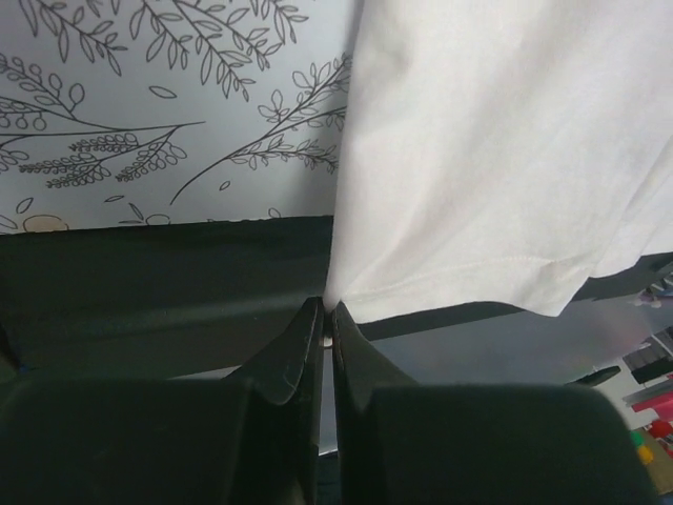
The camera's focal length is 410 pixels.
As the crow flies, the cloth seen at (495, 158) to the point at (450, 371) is 12.0 inches.
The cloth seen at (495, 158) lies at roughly 5.3 inches from the camera.
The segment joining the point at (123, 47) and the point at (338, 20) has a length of 1.8 inches.
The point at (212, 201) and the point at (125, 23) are 2.1 inches apart.
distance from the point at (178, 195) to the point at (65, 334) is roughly 3.4 inches
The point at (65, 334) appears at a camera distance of 6.3 inches.
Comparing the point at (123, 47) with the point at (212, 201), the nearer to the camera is the point at (123, 47).
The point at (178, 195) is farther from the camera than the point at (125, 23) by 1.6 inches.
